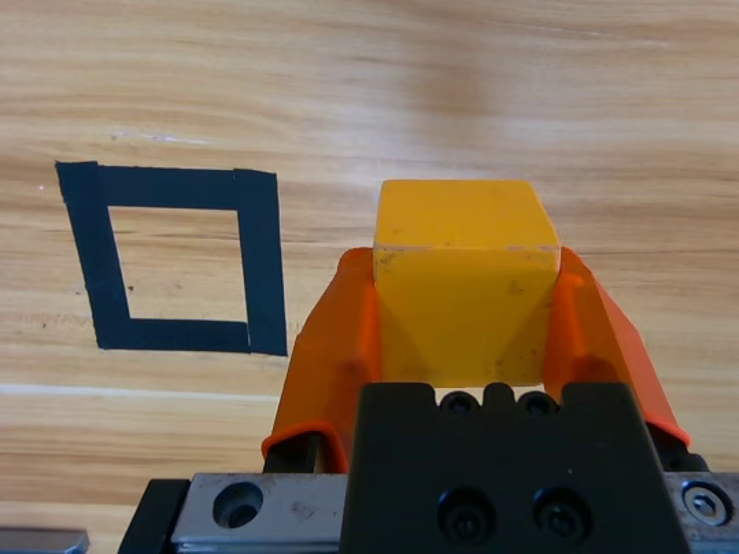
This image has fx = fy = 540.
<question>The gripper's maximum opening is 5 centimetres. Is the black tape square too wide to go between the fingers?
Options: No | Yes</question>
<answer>Yes</answer>
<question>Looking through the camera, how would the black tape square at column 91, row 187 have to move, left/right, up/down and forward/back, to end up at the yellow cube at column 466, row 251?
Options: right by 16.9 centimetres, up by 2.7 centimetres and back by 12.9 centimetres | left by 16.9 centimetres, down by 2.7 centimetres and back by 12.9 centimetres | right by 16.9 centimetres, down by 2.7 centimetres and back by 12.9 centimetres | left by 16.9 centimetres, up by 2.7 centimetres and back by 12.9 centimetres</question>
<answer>right by 16.9 centimetres, down by 2.7 centimetres and back by 12.9 centimetres</answer>
